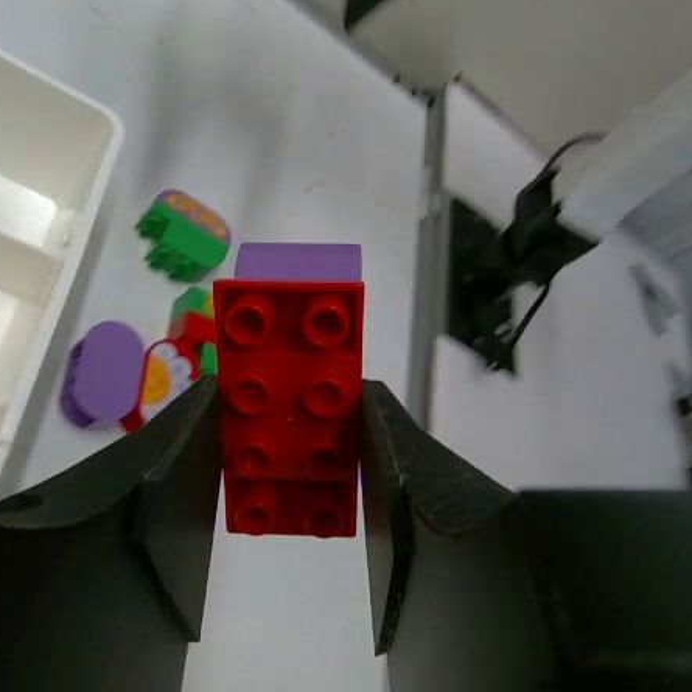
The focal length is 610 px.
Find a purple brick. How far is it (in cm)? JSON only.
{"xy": [336, 263], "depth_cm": 14.7}
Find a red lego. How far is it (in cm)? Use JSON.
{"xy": [288, 341], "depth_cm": 13.2}
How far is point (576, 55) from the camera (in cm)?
76.7
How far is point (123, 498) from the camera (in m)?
0.076
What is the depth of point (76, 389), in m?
0.352
